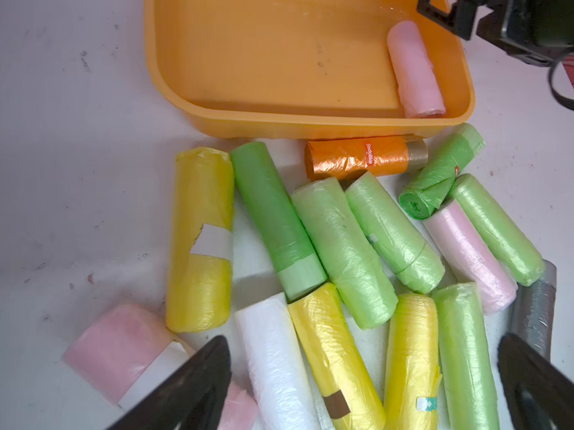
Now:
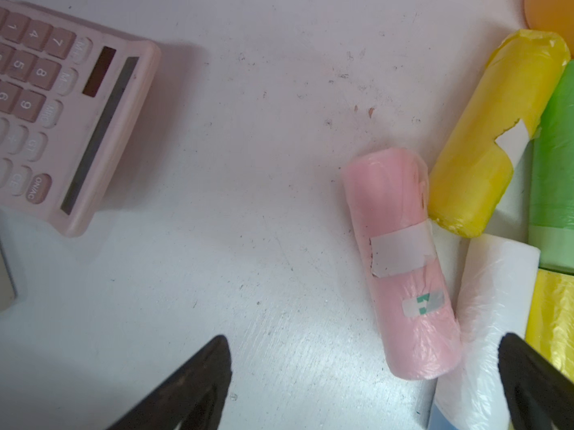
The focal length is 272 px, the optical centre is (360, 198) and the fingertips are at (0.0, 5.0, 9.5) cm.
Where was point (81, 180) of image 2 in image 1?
out of view
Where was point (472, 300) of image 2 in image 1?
[249, 367]
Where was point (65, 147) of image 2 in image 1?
out of view
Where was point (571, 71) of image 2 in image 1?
[237, 158]
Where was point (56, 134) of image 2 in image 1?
out of view
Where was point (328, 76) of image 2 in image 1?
[22, 277]
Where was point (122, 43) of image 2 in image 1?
out of view
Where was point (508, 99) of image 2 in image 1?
[192, 209]
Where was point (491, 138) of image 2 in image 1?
[188, 251]
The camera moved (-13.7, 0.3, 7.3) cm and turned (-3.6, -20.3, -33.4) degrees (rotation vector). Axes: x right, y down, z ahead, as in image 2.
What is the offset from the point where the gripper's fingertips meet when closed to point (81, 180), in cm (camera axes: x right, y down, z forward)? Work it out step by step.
Same point in image 1: out of view, so can't triangulate
Depth by eye ≈ 15.8 cm
Right of the camera = (x - centre x) * depth / focal length = (81 - 360) * 15.8 / 272 = -16.2 cm
Down from the camera = (y - centre y) * depth / focal length = (180 - 198) * 15.8 / 272 = -1.0 cm
From the fingertips = (right, down, depth) - fingertips = (-16.2, -1.0, 15.8) - (0.0, 5.0, 9.5) = (-16.2, -6.0, 6.3) cm
Would closing now pinch that exact spot? no
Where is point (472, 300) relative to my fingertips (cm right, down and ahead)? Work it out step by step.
Same point in image 1: (249, 367)
Lens distortion: small
Corrected for the turn = (249, 367) rotated by (3.6, 20.3, 33.4) degrees = (290, 277)
Parallax in x = 290 - 472 = -182 px
Pixels from centre = 290 - 360 = -70 px
Depth = (focal length * move right - pixels from centre * move ahead) / parallax = (272 * (-13.7) - (-70) * 7.3) / (-182) = (-3726.4 - (-511)) / (-182) = -3215.4 / (-182) = 17.7 cm
Right of the camera ≈ 7.3 cm
Down from the camera ≈ 6.3 cm
From the fingertips = (right, down, depth) - fingertips = (7.3, 6.3, 17.7) - (0.0, 5.0, 9.5) = (7.3, 1.3, 8.2) cm
Would closing now pinch that exact spot? no
